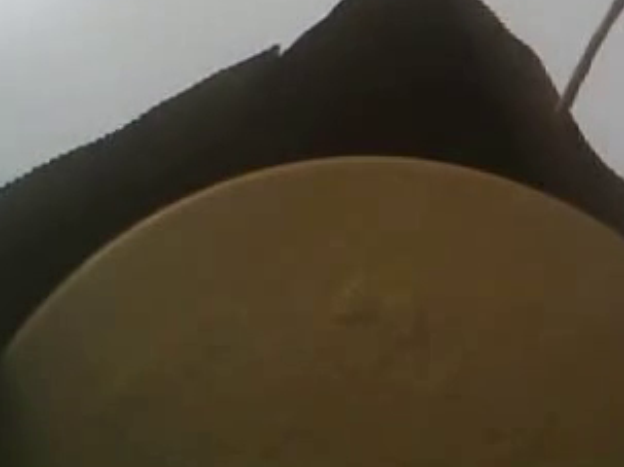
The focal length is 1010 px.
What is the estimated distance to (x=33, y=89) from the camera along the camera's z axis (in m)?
0.65

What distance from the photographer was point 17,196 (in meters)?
0.61

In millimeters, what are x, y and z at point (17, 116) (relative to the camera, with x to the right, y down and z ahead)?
(-183, -74, 643)

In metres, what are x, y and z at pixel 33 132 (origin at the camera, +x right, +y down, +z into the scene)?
(-0.170, -0.063, 0.635)

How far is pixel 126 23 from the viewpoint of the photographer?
2.217ft

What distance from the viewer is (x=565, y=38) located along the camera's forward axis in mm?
613

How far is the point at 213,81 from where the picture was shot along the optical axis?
633 mm

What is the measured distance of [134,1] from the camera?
685mm

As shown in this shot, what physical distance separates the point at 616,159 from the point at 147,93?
0.29m

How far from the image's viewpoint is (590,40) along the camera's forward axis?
1.992ft

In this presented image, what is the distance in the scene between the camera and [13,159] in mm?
625

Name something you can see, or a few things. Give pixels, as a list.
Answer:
- clear gold-lidded jar (379,420)
